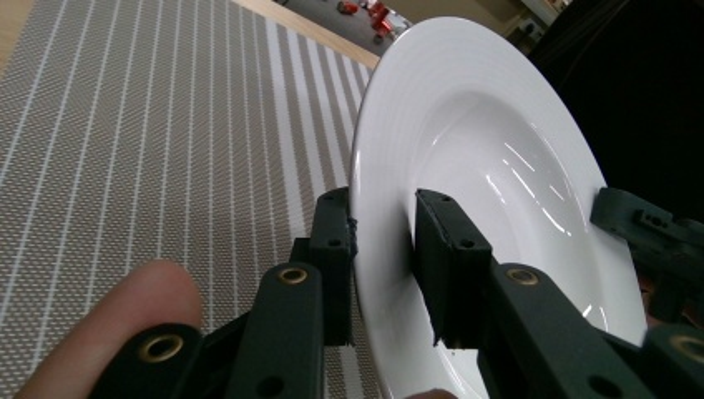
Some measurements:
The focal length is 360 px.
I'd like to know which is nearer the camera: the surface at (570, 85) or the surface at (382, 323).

Comparing how far the surface at (570, 85) and the surface at (382, 323) are from the camera, the nearer is the surface at (382, 323).

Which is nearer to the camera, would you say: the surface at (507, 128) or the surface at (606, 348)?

In this photo, of the surface at (507, 128) and the surface at (606, 348), the one closer to the camera is the surface at (606, 348).

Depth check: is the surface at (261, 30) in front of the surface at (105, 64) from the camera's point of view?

no

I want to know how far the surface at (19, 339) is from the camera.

The estimated depth of the surface at (19, 339) from the camera is 0.133m.

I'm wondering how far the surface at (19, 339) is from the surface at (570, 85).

The distance of the surface at (570, 85) from the surface at (19, 339) is about 1.701m.

